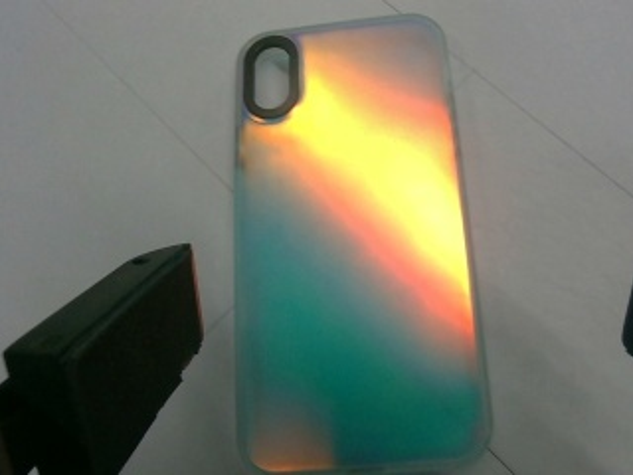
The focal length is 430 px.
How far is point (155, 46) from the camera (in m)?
0.17
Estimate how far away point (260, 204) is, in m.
0.15
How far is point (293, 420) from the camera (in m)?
0.14
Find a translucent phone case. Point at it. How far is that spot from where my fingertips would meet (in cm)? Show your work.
Where the fingertips would meet: at (405, 262), depth: about 11.2 cm
Translucent phone case: at (361, 394), depth: about 13.5 cm
Forward = object depth - fingertip depth = 13.5 - 11.2 = 2.3 cm
Right of the fingertips: about -1.2 cm
Down from the fingertips: about 4.3 cm
Total distance = sqrt(forward^2 + right^2 + down^2) = sqrt(2.3^2 + (-1.2)^2 + 4.3^2) = 5.0 cm
